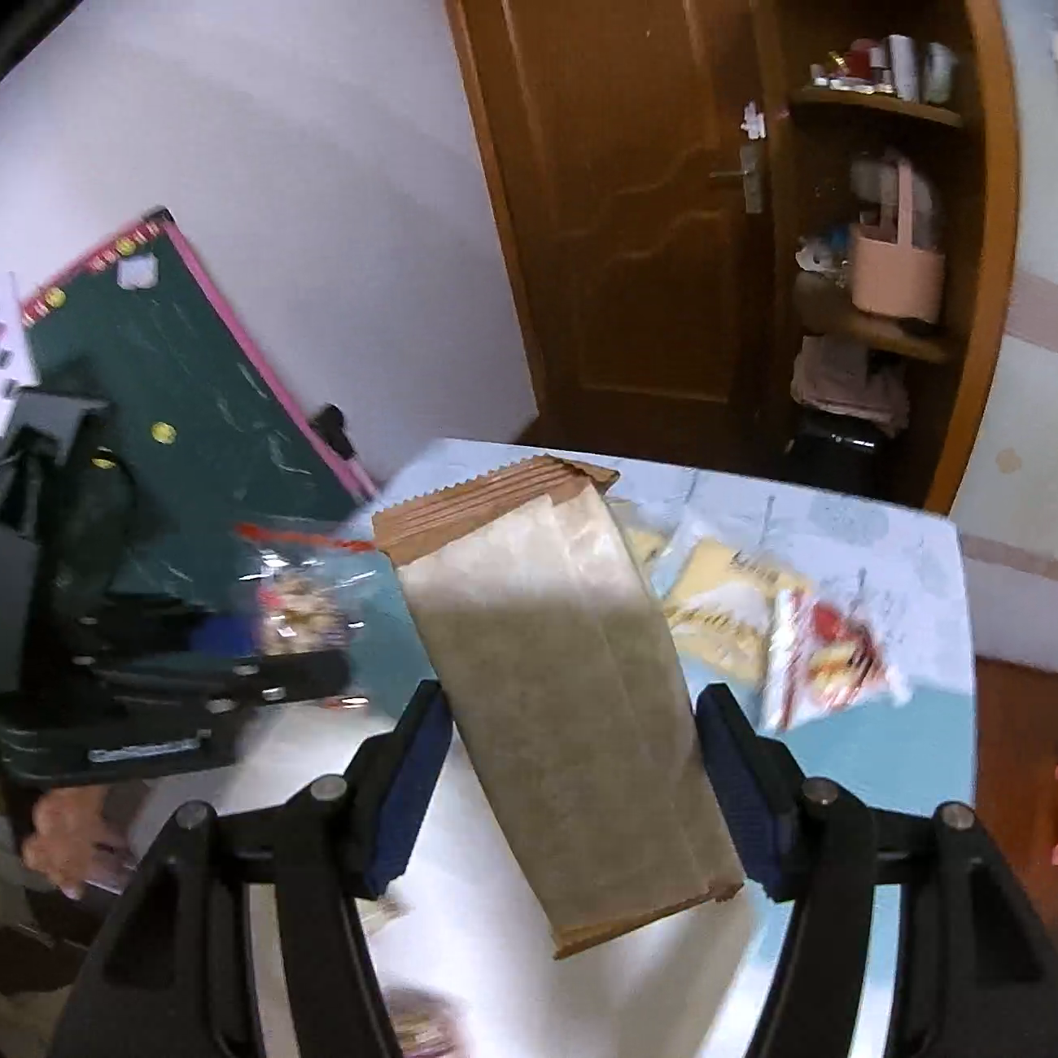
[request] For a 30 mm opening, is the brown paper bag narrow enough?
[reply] No.
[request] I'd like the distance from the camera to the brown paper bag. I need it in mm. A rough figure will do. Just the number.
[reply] 109
